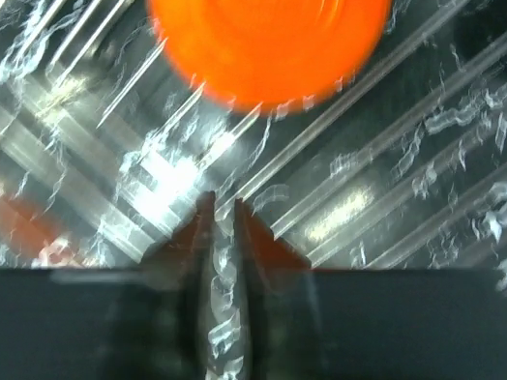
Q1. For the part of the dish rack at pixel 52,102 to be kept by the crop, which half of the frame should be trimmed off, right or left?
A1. right

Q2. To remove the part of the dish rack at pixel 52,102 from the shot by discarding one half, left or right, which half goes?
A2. left

